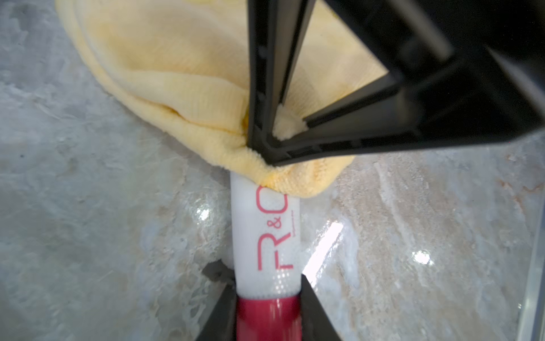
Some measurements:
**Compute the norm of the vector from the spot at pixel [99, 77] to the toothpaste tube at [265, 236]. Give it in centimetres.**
11.6 cm.

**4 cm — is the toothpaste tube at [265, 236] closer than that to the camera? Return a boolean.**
False

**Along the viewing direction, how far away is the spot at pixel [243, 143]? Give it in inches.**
3.5 in.

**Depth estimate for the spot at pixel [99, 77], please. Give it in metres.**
0.101 m.

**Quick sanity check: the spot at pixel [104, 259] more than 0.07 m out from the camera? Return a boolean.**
True

